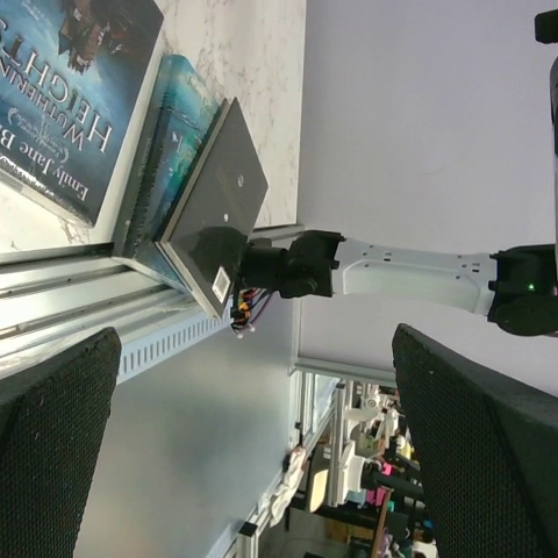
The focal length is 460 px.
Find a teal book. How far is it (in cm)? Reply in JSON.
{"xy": [183, 109], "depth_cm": 46.1}
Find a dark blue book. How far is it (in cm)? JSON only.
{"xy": [24, 86], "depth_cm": 29.7}
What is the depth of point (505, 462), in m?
0.081
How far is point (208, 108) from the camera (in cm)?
50.6
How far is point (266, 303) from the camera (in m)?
0.784
